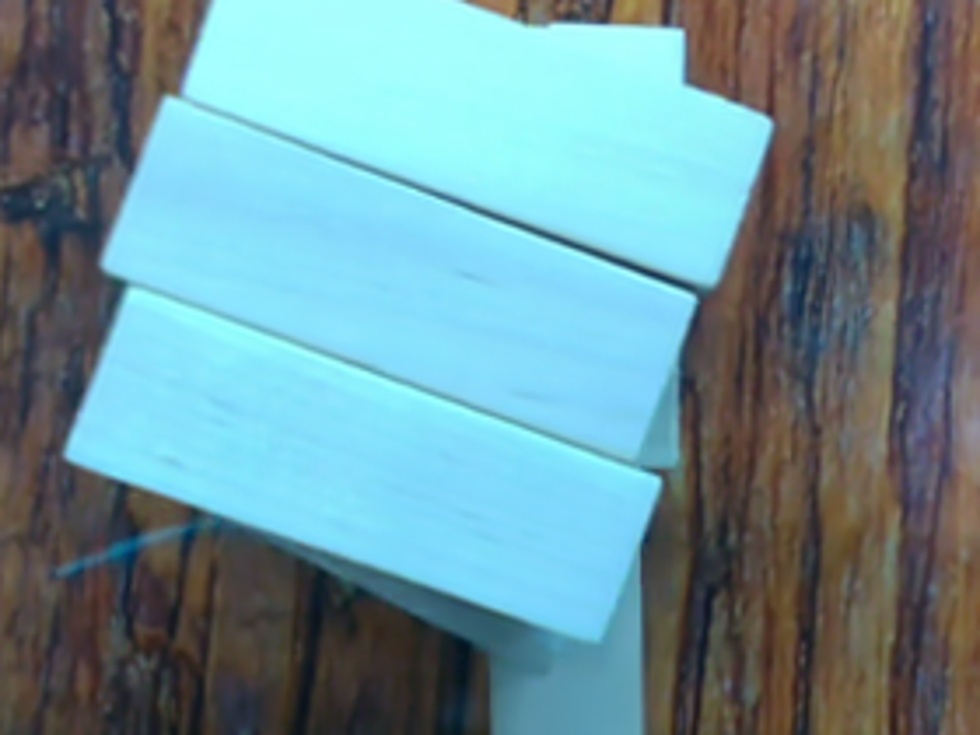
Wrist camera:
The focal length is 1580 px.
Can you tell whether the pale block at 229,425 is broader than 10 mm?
Yes
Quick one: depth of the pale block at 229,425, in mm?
209
